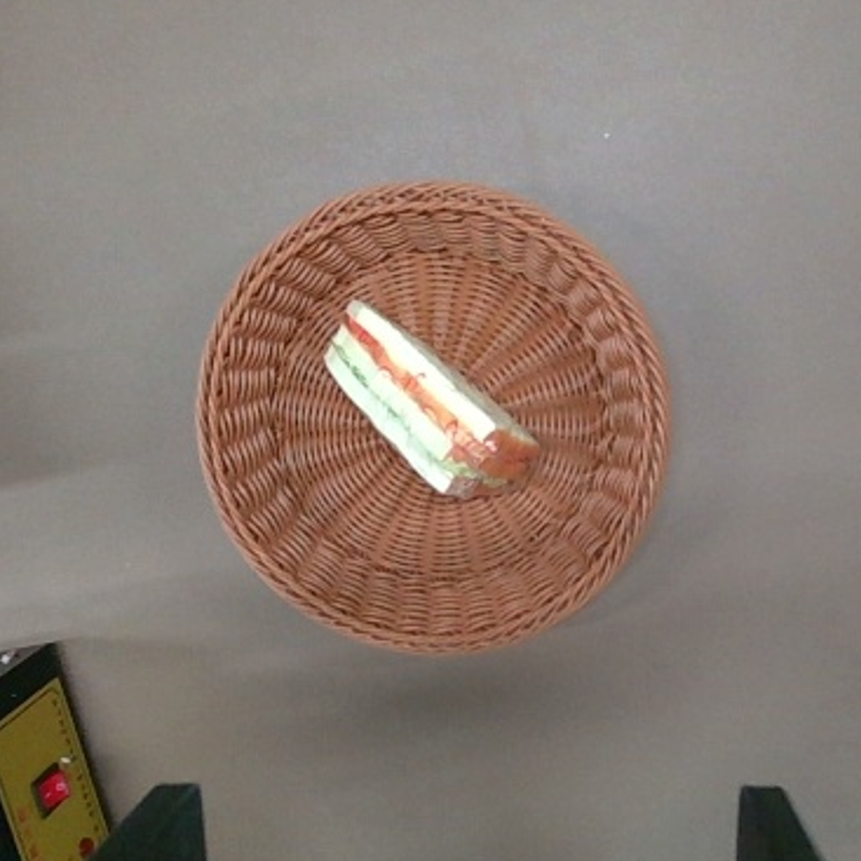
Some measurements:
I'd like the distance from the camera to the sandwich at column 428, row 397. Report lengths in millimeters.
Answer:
around 513 millimeters
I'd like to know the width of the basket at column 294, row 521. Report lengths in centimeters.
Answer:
around 29 centimeters
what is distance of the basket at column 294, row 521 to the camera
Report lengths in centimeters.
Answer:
around 61 centimeters
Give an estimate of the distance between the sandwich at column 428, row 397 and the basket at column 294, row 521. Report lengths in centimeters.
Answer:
around 16 centimeters
